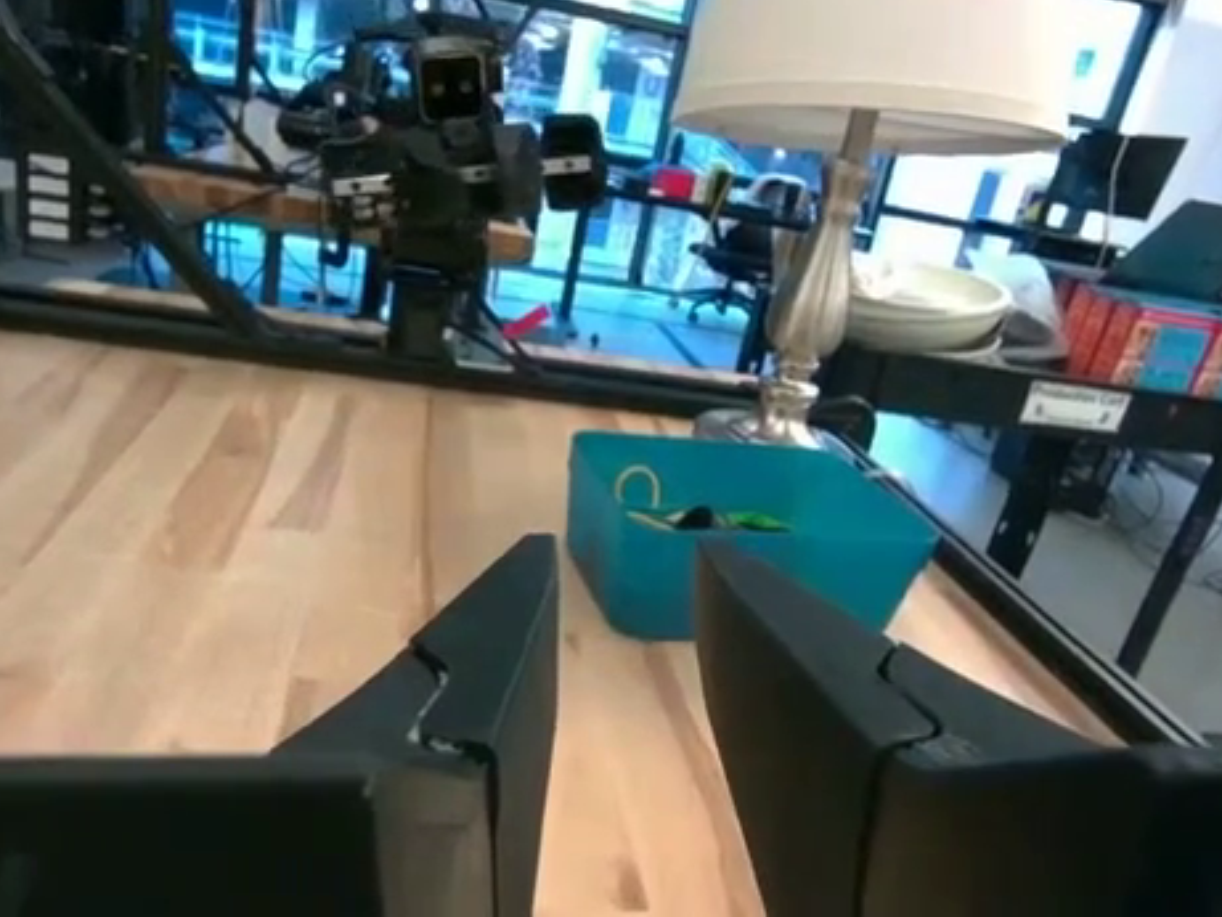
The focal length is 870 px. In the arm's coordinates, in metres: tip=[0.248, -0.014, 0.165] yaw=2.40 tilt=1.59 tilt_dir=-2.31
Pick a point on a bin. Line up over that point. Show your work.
Bin: pixel (637, 568)
Where the gripper would land: below the picture
Error right in the picture ≈ 0.048 m
Error up in the picture ≈ 0.280 m
Picture right, in the arm's axes = (cos(yaw), sin(yaw)) = (cos(2.40), sin(2.40)) = (-0.737, 0.675)
Picture up, in the arm's axes = (-sin(yaw), cos(yaw)) = (-0.675, -0.737)
Move = error right × picture right + error up × picture up = 0.048 × (-0.737, 0.675) + 0.280 × (-0.675, -0.737) = (-0.224, -0.174) m
Target = tip + move = (0.248, -0.014) + (-0.224, -0.174) = (0.024, -0.188) m
Length of the move = √((-0.224)² + (-0.174)²) = 0.284 m
Lined up before moving (within 0.02 m)? 0.284 ≥ 0.02, so no
